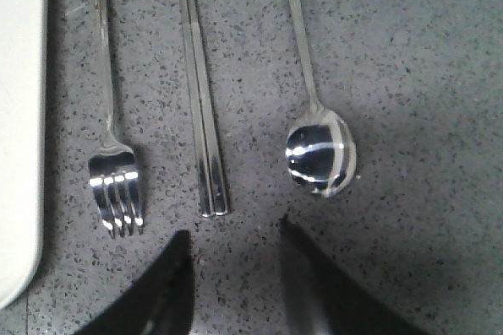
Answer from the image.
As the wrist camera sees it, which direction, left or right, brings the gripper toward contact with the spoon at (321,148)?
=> right
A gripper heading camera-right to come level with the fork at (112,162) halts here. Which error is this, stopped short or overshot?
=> overshot
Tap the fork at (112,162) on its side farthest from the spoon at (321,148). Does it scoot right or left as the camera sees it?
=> right
